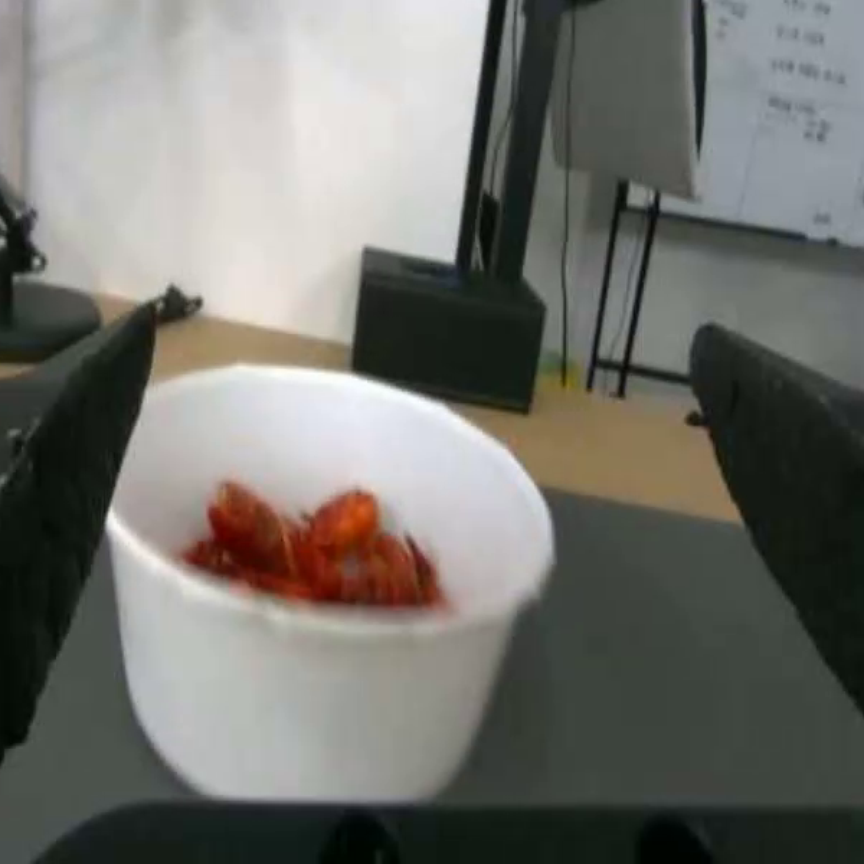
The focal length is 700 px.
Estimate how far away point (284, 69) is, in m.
0.82
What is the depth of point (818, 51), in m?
2.60
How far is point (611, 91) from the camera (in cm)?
186.5
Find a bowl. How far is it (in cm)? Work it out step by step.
Pixel: (264, 696)
Endpoints: (115, 578), (540, 591)
Span in pixels = sqrt((540 - 115)^2 + (591 - 578)^2) = 425 px
Physical span ≈ 18.5 cm
Distance = focal length * physical span / span in pixels = 700 * 18.5 / 425 = 30.5 cm
